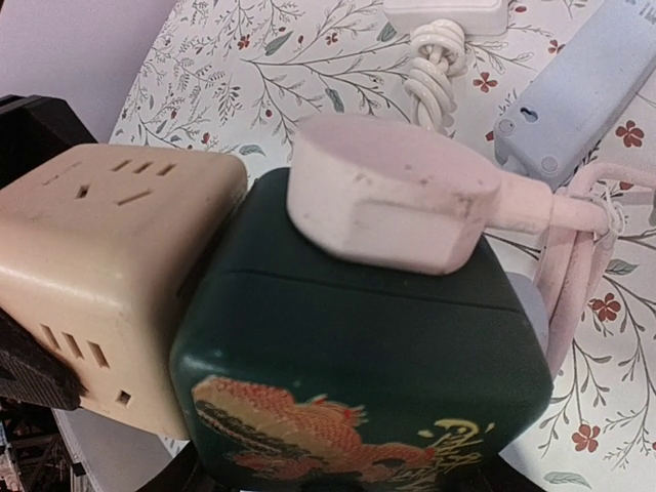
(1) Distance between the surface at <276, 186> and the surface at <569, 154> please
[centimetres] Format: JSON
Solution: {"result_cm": 14.1}
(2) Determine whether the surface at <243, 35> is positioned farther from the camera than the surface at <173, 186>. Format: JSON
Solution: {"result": true}
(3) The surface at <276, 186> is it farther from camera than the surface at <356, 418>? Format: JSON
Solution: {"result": true}
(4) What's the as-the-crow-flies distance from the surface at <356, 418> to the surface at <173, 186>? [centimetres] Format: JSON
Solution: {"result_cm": 5.4}
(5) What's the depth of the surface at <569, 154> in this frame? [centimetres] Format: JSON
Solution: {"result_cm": 13.3}
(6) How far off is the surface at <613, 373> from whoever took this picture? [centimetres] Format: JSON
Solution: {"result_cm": 13.4}
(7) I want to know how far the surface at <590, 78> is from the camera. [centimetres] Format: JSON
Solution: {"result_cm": 12.7}
